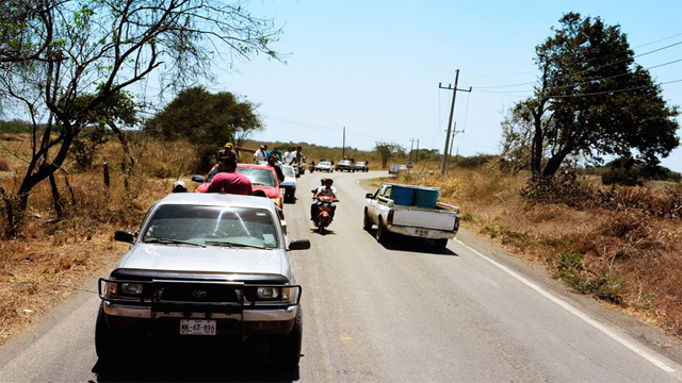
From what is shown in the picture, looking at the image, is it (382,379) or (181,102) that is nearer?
(382,379)

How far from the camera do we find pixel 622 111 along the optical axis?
27969 millimetres

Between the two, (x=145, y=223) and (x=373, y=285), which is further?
(x=373, y=285)

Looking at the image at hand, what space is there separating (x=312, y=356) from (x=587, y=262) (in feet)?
29.0

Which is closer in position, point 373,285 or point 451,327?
point 451,327

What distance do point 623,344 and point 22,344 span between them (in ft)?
22.2

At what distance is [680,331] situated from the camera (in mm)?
7867

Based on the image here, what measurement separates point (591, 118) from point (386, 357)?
2668 cm

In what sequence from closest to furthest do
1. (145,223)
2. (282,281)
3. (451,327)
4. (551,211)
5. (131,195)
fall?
(282,281), (145,223), (451,327), (131,195), (551,211)

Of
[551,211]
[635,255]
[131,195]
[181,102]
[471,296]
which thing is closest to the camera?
[471,296]

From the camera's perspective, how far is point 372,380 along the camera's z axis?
5.05 meters

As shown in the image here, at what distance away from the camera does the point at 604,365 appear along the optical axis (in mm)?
6055

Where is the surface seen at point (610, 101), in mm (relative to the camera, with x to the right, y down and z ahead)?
(13589, -4548, 28625)

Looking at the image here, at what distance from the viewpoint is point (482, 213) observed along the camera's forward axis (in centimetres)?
2236

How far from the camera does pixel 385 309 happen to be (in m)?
7.57

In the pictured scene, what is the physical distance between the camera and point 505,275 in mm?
11148

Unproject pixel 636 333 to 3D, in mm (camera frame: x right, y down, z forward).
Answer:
(4015, 1932, 7695)

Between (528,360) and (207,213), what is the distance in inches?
148

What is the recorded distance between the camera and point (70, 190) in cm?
1306

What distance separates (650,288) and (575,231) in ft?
14.6

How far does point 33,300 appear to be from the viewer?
6926mm

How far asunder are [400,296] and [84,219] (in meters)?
7.86

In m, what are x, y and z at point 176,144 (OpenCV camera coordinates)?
(-8.03, -2.31, 27.66)
